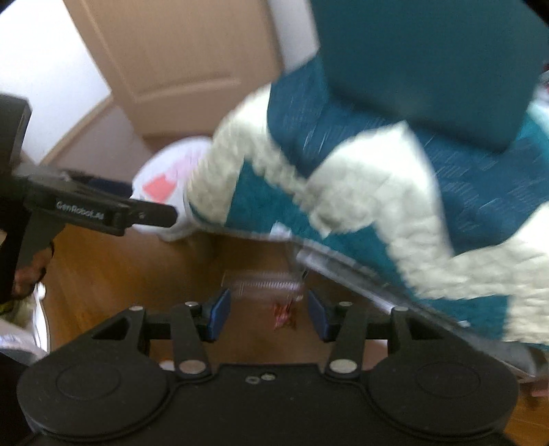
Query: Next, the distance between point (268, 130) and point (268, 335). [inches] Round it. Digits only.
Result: 16
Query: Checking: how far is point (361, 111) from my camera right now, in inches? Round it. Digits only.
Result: 8
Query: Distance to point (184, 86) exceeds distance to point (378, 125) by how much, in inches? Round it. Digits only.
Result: 22
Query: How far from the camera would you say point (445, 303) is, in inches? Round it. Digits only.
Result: 8
